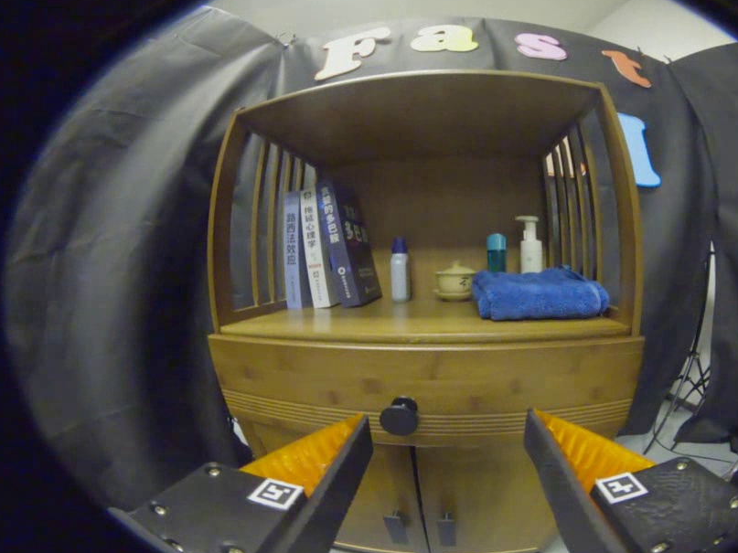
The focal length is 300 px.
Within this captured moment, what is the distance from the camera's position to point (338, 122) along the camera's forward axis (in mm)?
465

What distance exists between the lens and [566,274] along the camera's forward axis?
1.282ft

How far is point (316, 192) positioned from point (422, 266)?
29.1 cm

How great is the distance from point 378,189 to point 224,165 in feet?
1.26

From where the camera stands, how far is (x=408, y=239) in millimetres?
659

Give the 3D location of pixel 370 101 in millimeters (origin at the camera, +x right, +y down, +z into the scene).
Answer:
(-20, -309, 388)

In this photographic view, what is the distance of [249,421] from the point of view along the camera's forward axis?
0.35 meters

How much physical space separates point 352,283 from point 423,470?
358 millimetres

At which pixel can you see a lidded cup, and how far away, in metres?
(454, 281), 0.523 metres

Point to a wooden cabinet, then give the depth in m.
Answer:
[424,476], 0.290 m

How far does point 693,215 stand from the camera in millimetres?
485

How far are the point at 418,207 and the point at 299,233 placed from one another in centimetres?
27.2

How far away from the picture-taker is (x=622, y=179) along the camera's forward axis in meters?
0.24

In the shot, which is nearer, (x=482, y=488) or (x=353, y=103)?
(x=482, y=488)

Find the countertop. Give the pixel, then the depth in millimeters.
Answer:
(405, 323), 374 millimeters

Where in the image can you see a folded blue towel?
(539, 295)

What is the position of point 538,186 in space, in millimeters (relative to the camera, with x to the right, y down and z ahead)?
(365, -247, 574)

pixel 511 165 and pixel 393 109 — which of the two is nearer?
pixel 393 109

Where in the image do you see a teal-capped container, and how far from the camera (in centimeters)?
(497, 252), 51.7 centimeters

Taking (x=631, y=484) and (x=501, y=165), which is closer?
(x=631, y=484)

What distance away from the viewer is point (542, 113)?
0.36 m

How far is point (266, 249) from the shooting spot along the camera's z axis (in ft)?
1.69

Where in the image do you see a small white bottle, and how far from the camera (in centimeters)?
[401,273], 56.9 centimeters
